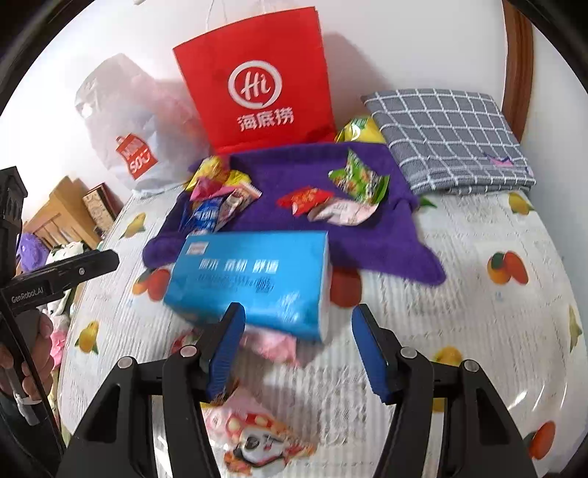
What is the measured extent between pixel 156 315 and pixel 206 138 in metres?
0.34

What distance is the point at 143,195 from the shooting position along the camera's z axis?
420mm

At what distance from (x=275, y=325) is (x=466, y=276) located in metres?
0.22

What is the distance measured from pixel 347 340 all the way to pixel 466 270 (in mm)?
163

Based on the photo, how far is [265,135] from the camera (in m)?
0.35

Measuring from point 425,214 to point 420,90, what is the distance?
276 mm

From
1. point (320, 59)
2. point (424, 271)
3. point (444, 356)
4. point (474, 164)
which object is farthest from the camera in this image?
point (474, 164)

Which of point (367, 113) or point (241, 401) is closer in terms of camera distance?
point (241, 401)

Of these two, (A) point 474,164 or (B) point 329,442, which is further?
(A) point 474,164

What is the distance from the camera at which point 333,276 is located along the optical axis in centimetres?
24.1

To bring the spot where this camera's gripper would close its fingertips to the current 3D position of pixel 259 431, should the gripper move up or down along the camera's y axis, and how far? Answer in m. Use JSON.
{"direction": "down", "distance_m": 0.095}

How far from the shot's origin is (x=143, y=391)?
0.06 meters

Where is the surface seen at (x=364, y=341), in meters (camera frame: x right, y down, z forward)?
(0.029, 0.041, 0.093)

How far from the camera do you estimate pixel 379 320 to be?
8.02 inches

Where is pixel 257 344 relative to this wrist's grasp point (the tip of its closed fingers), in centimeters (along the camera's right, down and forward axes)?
(-3.4, 3.9, 3.9)

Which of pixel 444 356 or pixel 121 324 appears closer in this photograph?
pixel 444 356

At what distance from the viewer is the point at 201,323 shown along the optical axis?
0.694 feet

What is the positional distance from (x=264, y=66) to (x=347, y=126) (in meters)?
0.18

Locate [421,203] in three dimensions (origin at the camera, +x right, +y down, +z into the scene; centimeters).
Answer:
(17.2, -6.6, 27.9)

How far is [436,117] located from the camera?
310 millimetres

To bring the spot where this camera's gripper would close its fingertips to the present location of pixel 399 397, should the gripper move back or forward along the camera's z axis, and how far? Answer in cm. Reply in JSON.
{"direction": "back", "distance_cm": 7.0}

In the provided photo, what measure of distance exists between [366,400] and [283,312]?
0.11 m

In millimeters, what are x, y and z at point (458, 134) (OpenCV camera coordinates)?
(295, -213, 300)

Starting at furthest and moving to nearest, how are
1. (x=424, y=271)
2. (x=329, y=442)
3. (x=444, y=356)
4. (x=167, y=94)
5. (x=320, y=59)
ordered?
(x=167, y=94) → (x=320, y=59) → (x=424, y=271) → (x=444, y=356) → (x=329, y=442)

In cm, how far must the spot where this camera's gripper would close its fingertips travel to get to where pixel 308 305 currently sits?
3.8

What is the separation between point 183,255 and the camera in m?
0.22

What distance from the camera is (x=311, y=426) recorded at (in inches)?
5.97
